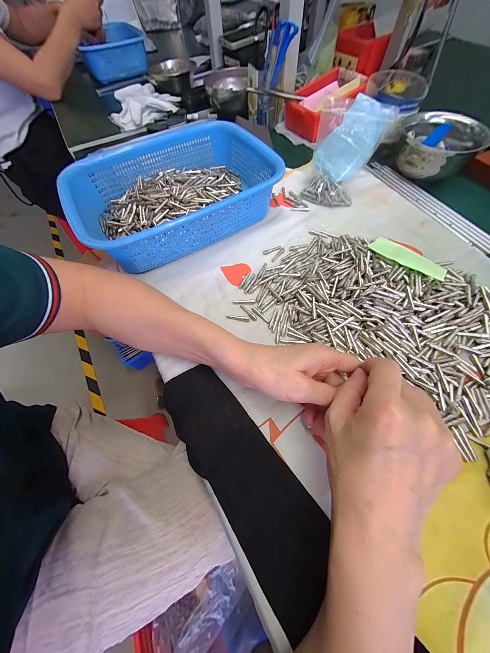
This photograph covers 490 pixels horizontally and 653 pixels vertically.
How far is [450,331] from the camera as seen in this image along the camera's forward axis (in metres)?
0.25

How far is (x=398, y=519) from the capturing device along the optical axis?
0.13 meters

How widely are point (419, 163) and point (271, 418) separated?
0.46m

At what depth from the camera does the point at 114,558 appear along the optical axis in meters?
0.26

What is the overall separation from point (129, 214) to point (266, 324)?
0.28m

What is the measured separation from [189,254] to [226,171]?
198 millimetres

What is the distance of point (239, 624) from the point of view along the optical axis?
0.54 m

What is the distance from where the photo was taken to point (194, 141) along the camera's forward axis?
0.37m

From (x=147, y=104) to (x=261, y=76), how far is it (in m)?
0.27

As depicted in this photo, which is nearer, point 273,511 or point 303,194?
point 273,511

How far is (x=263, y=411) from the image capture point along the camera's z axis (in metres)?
0.23

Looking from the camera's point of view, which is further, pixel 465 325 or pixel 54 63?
pixel 54 63

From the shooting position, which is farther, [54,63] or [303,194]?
[54,63]

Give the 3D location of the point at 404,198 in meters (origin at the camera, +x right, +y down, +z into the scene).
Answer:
(0.259, -0.208, 0.358)

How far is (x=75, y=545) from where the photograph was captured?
0.900 feet

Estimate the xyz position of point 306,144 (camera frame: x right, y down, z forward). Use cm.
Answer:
(12.9, -38.0, 46.0)

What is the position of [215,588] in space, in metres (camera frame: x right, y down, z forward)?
(-0.067, 0.597, 0.502)

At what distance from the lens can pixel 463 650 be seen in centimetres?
14.6

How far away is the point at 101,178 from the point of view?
0.34 metres

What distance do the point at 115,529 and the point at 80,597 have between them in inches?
2.56

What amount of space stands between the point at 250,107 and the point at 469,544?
724 mm

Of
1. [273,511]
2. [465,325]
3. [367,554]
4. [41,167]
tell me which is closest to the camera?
[367,554]

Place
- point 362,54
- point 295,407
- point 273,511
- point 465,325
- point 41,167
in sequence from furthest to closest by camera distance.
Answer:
1. point 41,167
2. point 362,54
3. point 465,325
4. point 295,407
5. point 273,511
